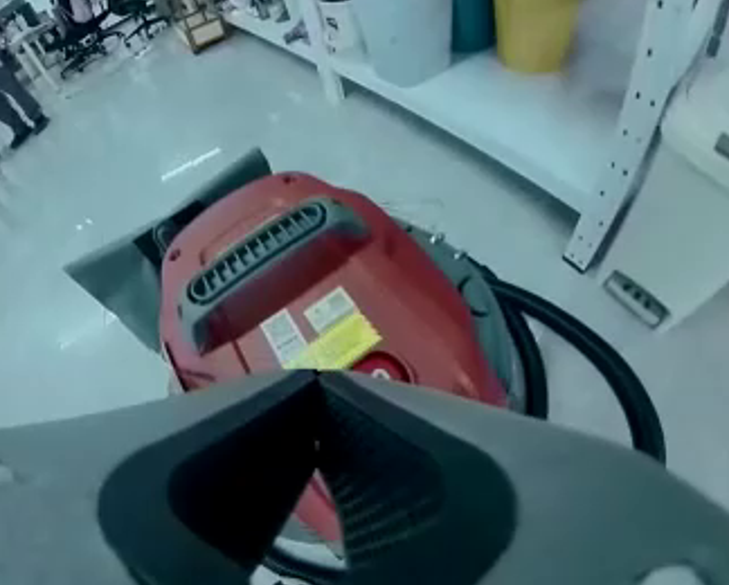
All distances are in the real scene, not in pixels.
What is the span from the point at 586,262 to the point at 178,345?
677 mm

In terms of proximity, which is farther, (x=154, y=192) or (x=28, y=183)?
(x=28, y=183)

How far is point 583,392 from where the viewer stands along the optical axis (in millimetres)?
544

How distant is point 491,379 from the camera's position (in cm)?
21.3

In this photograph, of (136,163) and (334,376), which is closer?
(334,376)

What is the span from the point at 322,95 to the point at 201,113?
0.593 metres

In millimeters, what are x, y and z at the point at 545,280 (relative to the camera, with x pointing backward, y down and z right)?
(-654, -13, 360)

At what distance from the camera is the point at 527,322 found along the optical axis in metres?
0.578

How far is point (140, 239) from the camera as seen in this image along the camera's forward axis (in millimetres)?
310

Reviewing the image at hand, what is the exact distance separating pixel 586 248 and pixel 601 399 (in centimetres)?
26.3

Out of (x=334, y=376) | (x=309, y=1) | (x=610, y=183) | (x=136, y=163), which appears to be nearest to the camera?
(x=334, y=376)

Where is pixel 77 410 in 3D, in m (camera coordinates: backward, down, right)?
(-0.658, 0.324, -0.664)

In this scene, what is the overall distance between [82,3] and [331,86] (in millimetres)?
3923

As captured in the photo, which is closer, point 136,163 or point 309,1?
point 309,1

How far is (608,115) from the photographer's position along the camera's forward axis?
1.890ft

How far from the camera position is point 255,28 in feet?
4.292

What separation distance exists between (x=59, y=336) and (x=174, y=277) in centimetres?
89.3

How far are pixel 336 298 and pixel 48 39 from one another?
509.9 cm

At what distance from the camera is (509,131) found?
0.603 metres

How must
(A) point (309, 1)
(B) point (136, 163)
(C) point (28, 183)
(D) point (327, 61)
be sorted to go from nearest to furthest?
(A) point (309, 1)
(D) point (327, 61)
(B) point (136, 163)
(C) point (28, 183)

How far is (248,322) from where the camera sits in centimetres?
22.2

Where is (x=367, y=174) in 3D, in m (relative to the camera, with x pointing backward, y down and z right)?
(-0.883, -0.318, 0.014)

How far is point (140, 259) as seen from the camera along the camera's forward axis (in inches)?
12.92
